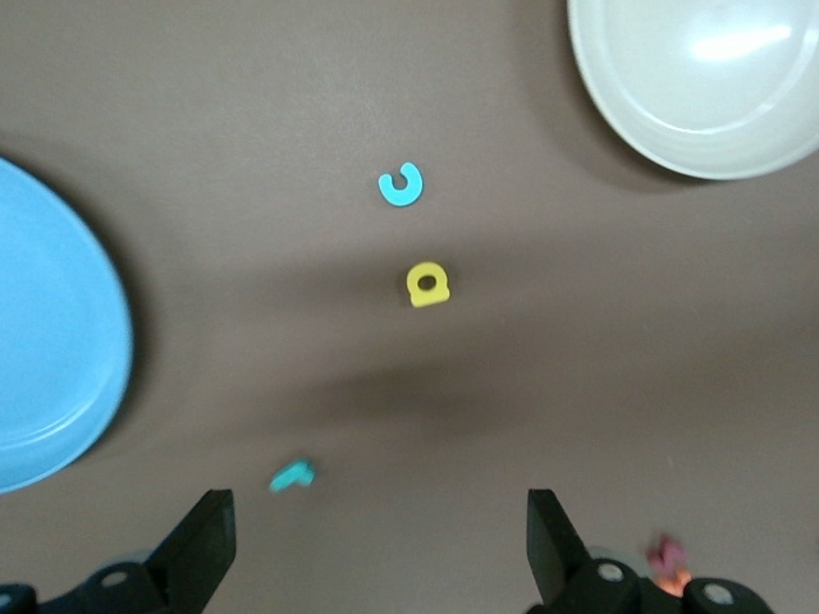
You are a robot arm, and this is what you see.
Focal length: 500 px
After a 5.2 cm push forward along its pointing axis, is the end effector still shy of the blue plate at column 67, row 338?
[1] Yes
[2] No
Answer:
1
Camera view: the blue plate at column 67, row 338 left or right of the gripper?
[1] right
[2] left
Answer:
2
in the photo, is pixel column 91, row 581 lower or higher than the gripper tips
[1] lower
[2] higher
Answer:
1
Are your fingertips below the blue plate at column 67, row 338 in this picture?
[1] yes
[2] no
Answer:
1
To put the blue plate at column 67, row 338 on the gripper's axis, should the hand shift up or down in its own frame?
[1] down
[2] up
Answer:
2
